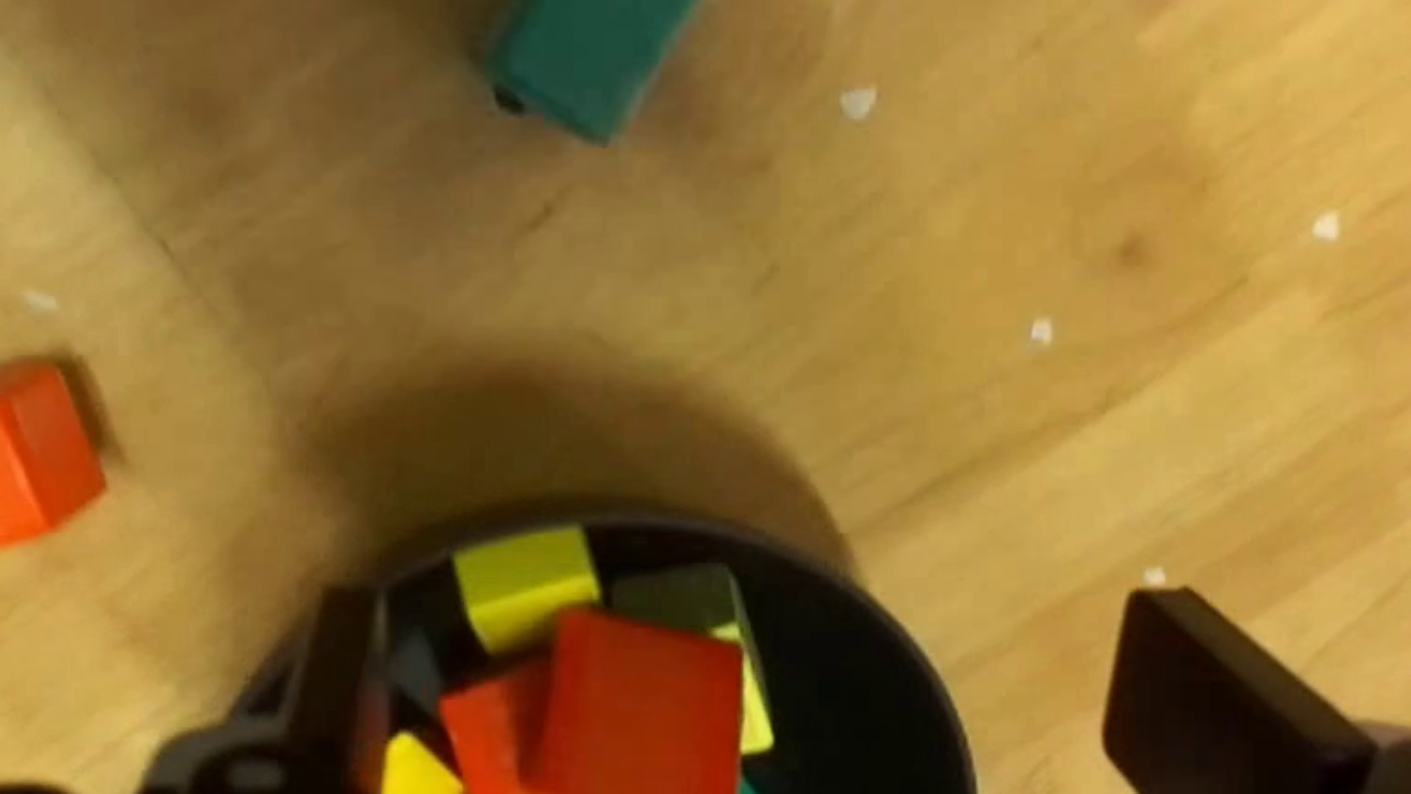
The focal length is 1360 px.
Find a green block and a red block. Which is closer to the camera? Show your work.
Green block: at (592, 21), depth: about 24.5 cm
Red block: at (633, 756), depth: about 28.1 cm
Compare the depths: 24.5 < 28.1
Closer: green block
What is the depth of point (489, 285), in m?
0.300
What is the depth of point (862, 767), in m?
0.316
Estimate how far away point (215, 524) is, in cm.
31.0
